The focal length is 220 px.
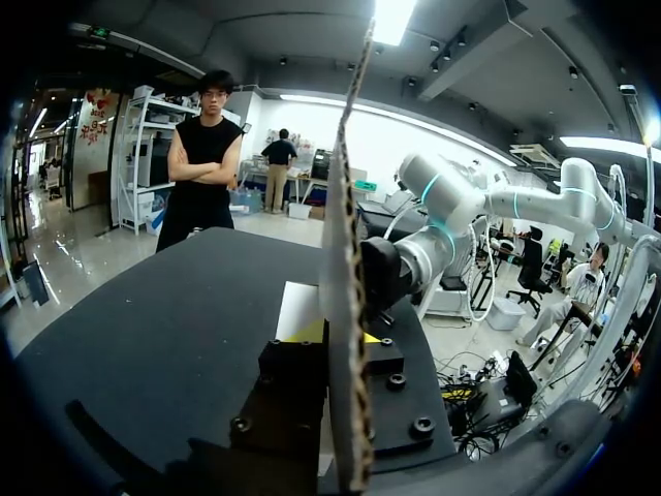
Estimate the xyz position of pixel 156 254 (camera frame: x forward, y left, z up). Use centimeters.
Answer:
(44.8, 47.4, -3.3)

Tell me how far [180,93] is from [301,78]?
258.6cm

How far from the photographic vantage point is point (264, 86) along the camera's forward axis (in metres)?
3.76

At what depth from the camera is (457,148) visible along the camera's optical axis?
4.29 m

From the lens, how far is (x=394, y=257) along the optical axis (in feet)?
0.92

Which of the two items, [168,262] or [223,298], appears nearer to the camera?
[223,298]

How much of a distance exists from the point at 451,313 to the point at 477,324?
0.38 meters

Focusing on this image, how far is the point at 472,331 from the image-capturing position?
157.5cm

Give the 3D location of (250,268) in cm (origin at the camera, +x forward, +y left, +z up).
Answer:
(51.8, 20.5, -6.4)

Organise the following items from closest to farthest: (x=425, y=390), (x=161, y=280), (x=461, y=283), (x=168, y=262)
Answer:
(x=425, y=390) → (x=161, y=280) → (x=168, y=262) → (x=461, y=283)

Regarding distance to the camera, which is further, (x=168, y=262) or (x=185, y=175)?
(x=185, y=175)

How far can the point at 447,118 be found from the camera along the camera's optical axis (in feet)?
12.06

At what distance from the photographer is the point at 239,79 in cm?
342.1

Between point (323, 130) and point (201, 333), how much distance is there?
4.88 meters

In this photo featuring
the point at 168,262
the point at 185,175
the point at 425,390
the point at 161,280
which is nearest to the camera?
the point at 425,390

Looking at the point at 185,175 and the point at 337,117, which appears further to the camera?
the point at 337,117

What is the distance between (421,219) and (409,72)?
342.4 cm

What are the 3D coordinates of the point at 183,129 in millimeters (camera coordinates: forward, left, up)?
(922, 864, 655)

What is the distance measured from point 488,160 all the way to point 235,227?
231.27 inches

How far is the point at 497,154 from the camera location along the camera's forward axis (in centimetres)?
398.9

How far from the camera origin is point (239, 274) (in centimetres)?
47.7

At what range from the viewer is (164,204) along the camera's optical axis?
2450 mm

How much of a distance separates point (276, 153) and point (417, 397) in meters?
4.11
